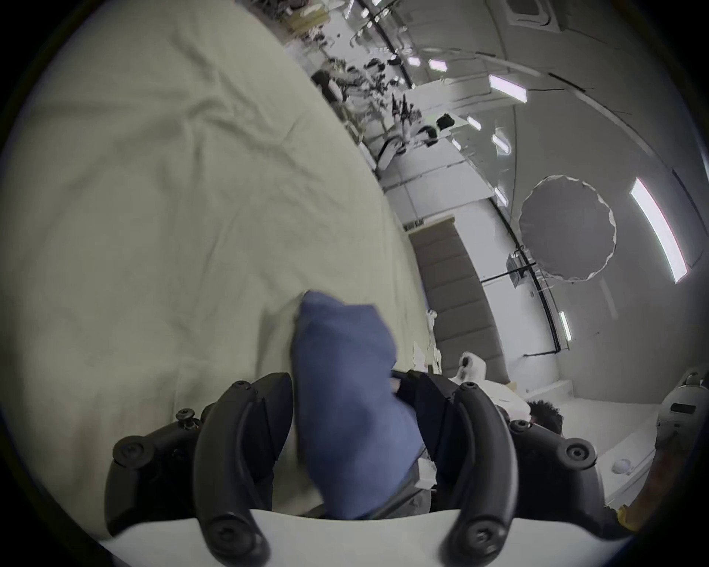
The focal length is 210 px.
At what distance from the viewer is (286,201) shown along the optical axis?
0.203 meters

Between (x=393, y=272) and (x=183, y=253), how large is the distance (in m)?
0.526

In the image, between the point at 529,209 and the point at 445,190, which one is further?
the point at 445,190

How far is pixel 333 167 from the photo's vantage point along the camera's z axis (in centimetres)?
39.4

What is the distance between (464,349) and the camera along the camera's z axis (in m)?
0.978

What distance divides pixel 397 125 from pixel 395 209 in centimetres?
137.4

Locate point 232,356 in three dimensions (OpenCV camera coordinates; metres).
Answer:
(-0.069, 0.040, 0.100)

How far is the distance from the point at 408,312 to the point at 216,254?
1.888 feet

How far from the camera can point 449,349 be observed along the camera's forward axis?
1.016m

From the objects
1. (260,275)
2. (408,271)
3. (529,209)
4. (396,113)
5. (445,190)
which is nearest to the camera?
(260,275)

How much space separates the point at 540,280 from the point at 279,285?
782.1 centimetres

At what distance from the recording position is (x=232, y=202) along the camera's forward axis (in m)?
0.132

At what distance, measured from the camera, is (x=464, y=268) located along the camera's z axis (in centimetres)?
115.5

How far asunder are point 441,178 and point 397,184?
31.54 inches

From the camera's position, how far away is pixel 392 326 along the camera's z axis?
0.413 metres

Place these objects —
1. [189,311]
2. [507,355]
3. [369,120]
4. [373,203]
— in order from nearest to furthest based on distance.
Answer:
1. [189,311]
2. [373,203]
3. [369,120]
4. [507,355]

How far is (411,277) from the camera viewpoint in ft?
2.959

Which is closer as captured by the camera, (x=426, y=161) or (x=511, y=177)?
(x=426, y=161)

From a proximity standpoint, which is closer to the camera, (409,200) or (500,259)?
(409,200)

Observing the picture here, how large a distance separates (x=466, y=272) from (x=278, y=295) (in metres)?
1.230

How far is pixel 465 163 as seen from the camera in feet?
9.502

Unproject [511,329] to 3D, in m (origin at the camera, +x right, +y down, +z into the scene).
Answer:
(4.733, 1.363, 5.116)

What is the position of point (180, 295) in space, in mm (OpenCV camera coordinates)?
(-89, 6, 83)
